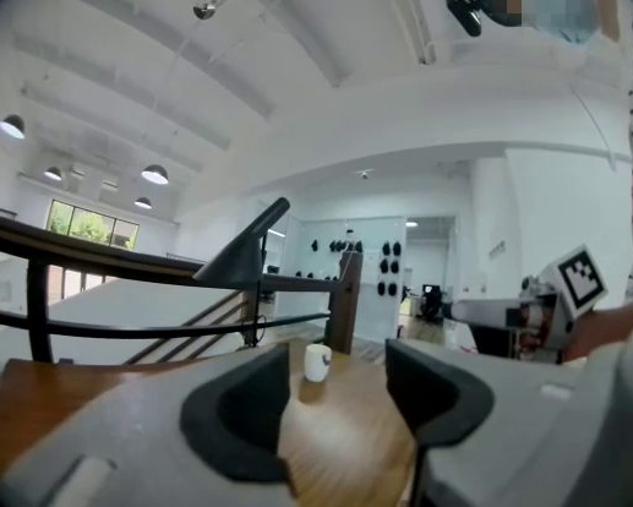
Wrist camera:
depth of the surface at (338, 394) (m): 0.47
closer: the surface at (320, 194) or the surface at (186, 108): surface at (186, 108)
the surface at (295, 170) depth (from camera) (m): 2.20
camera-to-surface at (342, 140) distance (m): 1.84
